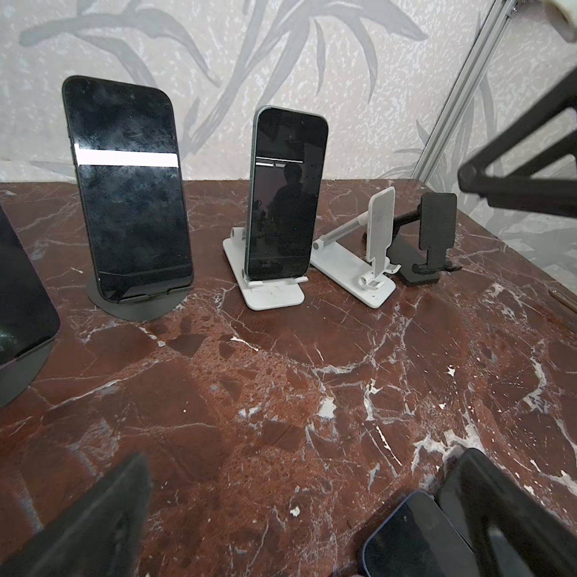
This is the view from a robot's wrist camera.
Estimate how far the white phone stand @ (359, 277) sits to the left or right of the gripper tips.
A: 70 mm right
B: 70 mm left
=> A
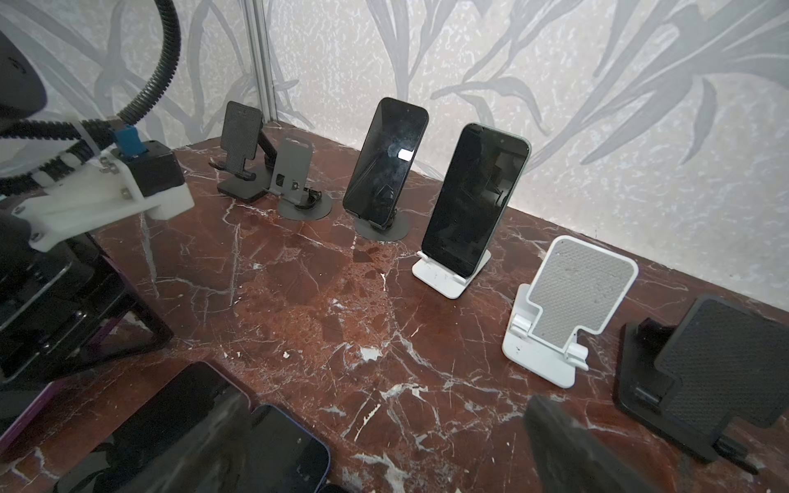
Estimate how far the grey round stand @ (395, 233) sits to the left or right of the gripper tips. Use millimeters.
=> 12 mm right
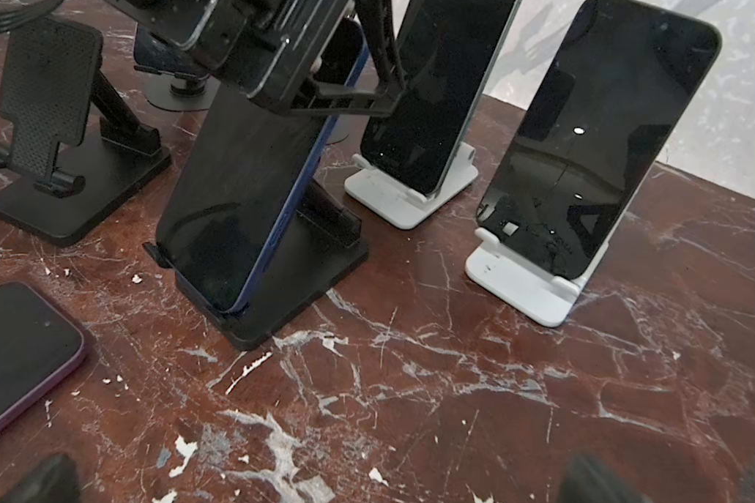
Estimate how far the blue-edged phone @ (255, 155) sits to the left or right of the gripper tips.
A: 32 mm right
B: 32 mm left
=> B
